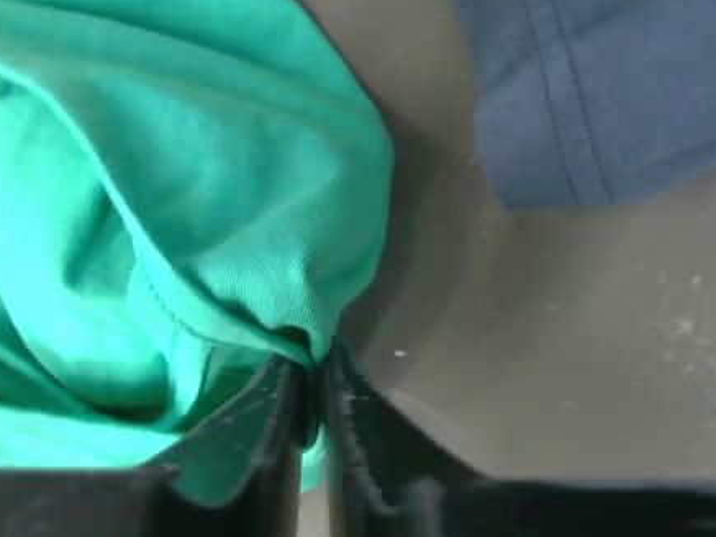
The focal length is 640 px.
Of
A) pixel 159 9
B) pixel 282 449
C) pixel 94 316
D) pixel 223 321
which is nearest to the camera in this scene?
pixel 282 449

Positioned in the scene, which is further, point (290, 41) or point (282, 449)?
point (290, 41)

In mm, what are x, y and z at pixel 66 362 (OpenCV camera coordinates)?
(-74, 24, 160)

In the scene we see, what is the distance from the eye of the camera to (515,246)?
174mm

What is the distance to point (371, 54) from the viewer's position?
0.584ft

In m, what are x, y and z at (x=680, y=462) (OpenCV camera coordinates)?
(0.084, 0.050, 0.169)

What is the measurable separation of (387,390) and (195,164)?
0.091m

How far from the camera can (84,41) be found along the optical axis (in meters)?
0.158

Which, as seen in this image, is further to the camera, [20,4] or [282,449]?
[20,4]

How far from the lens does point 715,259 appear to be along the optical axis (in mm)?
158

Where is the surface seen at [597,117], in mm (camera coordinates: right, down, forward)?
(51, -32, 138)

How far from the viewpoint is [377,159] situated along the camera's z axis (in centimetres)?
16.7

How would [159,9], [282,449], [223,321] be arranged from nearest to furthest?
[282,449]
[223,321]
[159,9]

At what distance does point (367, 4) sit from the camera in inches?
6.91

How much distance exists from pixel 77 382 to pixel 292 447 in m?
0.101

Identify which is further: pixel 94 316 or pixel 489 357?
pixel 489 357

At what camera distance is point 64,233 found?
0.152 m

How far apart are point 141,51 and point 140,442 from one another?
0.323ft

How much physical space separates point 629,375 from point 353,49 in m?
0.115

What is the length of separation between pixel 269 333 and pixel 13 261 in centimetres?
7.4

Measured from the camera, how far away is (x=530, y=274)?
0.174m

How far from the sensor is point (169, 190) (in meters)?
0.141

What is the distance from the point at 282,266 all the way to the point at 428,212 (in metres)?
0.062
